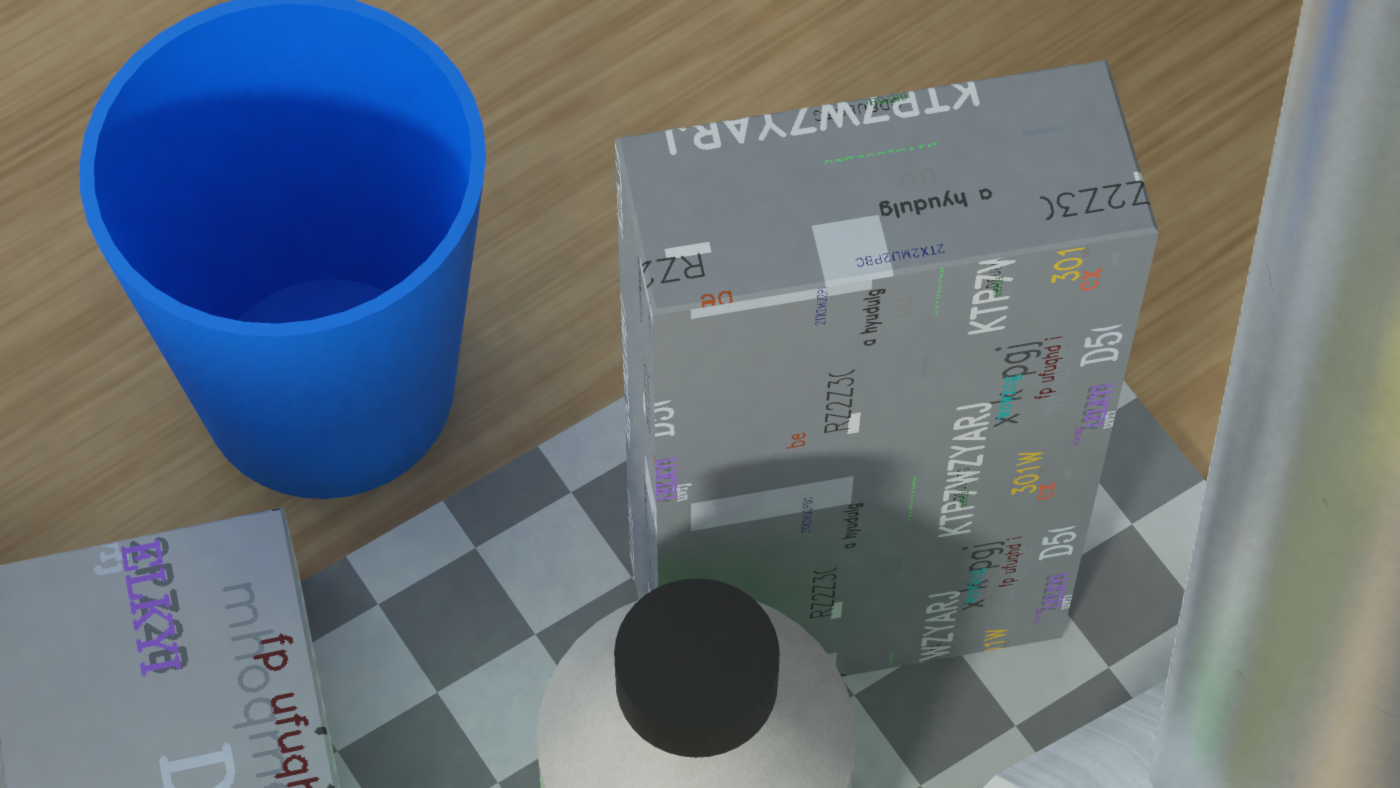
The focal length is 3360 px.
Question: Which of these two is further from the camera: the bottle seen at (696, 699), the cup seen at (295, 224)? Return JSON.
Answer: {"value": "cup"}

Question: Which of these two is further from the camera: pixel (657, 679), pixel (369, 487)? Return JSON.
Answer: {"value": "pixel (369, 487)"}

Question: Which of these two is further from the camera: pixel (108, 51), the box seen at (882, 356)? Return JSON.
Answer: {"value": "pixel (108, 51)"}

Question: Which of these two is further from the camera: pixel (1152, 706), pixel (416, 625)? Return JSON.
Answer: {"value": "pixel (416, 625)"}

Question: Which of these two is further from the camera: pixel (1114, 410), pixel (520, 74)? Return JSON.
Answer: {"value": "pixel (520, 74)"}

